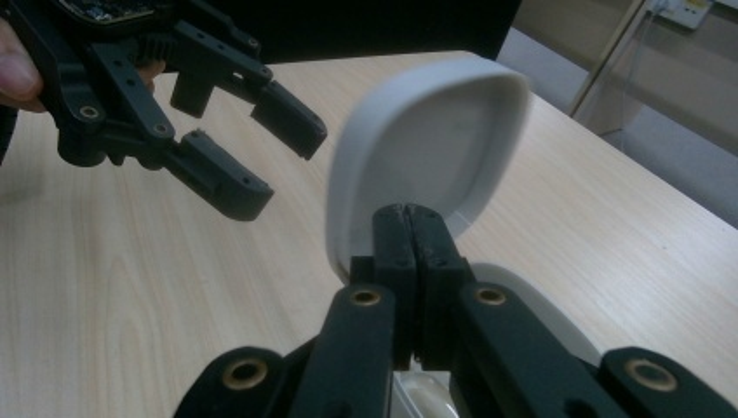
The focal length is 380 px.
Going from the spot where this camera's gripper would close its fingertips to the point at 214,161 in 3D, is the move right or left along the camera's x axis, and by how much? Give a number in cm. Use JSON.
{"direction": "left", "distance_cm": 7.2}

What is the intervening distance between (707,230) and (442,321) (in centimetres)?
44.3

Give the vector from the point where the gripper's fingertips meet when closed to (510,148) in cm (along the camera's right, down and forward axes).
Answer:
(4.3, -2.9, 2.6)

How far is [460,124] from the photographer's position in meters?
0.118

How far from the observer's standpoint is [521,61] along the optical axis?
7.820ft

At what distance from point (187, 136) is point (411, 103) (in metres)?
0.109

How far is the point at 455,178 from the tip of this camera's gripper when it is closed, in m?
0.043

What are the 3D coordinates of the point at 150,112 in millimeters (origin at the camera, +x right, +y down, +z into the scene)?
(-85, -38, 148)

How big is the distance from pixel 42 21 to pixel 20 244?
160mm

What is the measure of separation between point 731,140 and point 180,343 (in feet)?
5.894

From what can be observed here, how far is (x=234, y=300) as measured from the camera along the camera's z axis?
0.776 feet

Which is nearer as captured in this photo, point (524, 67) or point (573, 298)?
point (573, 298)

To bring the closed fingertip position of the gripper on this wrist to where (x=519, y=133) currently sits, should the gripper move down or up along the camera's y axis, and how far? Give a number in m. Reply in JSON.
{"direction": "up", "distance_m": 0.033}

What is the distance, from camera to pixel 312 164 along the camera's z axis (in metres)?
0.341

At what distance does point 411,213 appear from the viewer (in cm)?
10.8

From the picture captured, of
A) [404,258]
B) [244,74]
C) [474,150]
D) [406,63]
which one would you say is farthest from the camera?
[406,63]

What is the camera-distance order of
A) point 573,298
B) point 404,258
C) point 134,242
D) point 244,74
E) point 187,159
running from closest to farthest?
point 404,258 → point 187,159 → point 244,74 → point 134,242 → point 573,298

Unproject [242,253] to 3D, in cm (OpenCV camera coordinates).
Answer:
(-8.7, 3.1, 26.3)

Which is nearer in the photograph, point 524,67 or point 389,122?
point 389,122

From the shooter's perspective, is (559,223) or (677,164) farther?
(677,164)

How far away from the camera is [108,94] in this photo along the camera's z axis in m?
0.150

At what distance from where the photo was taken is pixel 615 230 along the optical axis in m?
0.351

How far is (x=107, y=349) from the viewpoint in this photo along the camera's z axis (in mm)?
204

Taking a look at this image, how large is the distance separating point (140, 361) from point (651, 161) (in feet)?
7.648

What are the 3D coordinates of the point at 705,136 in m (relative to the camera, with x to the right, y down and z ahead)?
(1.233, -0.264, 1.374)

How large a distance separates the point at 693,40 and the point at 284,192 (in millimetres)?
1674

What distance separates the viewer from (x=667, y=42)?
137.8 centimetres
